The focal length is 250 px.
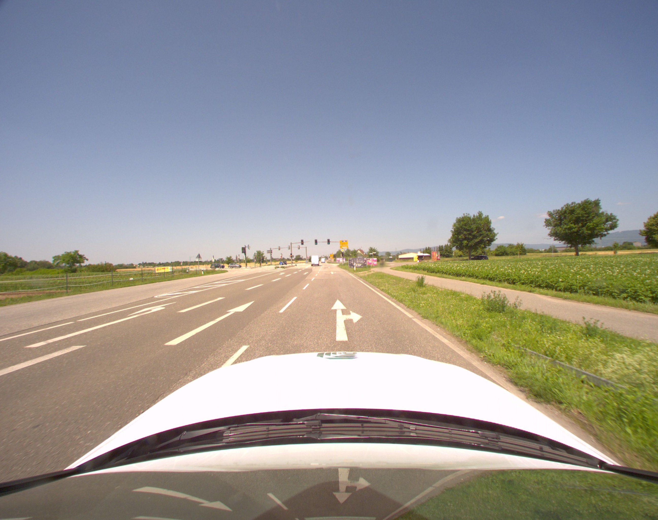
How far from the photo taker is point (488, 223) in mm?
55146

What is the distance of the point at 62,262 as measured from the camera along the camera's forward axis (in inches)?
2757

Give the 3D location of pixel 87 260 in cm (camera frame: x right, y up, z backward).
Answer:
(-7640, -48, -7649)

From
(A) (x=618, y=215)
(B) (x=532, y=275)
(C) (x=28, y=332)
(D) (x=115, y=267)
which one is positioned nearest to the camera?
(C) (x=28, y=332)

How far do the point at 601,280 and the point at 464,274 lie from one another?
1008cm

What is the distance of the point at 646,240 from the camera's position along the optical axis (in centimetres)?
5684

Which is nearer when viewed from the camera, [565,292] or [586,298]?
[586,298]

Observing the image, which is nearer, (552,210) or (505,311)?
(505,311)

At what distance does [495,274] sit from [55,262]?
104827 millimetres

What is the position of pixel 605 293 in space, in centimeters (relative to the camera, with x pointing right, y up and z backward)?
(1053, -133, -952)

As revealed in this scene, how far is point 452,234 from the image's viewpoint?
2266 inches

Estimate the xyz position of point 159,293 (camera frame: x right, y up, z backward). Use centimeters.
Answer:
(-921, -181, -1300)

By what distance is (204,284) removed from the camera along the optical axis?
17780 millimetres

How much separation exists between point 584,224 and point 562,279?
60.4 metres

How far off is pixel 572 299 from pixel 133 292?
21.1 meters

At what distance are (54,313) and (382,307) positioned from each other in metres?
11.0

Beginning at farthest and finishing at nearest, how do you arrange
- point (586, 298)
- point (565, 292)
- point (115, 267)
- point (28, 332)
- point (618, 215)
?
point (115, 267), point (618, 215), point (565, 292), point (586, 298), point (28, 332)

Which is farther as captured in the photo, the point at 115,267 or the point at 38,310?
the point at 115,267

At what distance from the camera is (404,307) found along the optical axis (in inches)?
300

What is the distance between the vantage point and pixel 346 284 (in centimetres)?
1519

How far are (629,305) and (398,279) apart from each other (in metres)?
11.1

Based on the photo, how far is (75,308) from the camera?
9003mm

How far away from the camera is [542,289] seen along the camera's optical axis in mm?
11352
